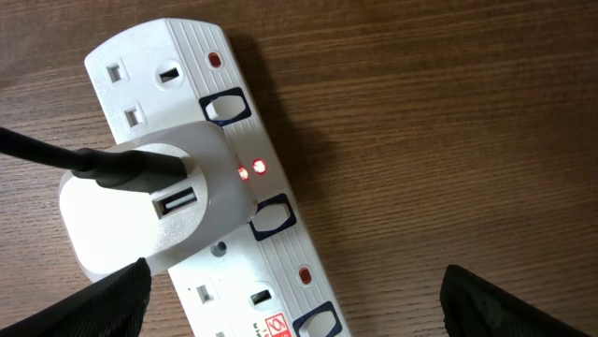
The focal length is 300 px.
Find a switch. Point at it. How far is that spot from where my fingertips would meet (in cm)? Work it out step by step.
Where the fingertips would meet: pixel (295, 279), depth ≈ 9.5 cm
Switch: pixel (225, 108), depth ≈ 14.0 cm
Forward = object depth − fingertip depth = 14.0 − 9.5 = 4.5 cm
Right of the fingertips ≈ -3.2 cm
Down from the fingertips ≈ -6.2 cm
Total distance = √(forward² + right² + down²) = √(4.5² + (-3.2)² + (-6.2)²) = 8.3 cm
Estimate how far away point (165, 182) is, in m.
0.10
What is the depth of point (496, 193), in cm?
15.8
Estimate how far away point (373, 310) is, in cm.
15.8
